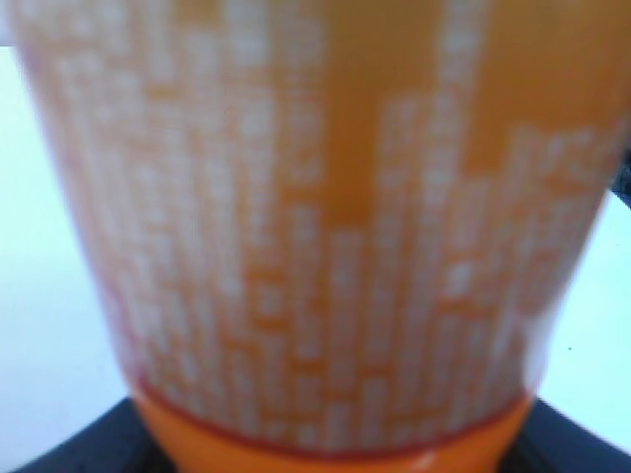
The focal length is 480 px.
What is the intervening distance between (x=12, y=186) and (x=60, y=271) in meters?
0.097

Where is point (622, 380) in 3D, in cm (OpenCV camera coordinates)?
(12.3, 6.4, 19.5)

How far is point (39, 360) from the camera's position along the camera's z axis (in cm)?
18.4

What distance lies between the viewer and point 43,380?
0.177 meters

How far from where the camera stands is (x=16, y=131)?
1.132 feet

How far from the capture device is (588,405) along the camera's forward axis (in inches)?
7.32

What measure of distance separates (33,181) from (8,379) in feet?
0.490

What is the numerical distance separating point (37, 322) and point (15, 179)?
132 millimetres

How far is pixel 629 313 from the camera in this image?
0.747ft

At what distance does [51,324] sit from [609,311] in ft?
0.803

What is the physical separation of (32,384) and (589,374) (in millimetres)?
214

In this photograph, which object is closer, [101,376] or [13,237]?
[101,376]

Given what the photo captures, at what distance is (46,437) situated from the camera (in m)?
0.160

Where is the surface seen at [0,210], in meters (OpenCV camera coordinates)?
(-0.172, -0.005, 0.267)

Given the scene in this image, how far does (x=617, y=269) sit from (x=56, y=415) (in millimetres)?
256

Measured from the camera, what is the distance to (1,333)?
19.5cm

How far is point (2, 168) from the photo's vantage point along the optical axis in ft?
0.995

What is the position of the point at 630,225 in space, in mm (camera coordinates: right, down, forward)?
(170, 3, 265)

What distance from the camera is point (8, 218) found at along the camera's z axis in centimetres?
26.1
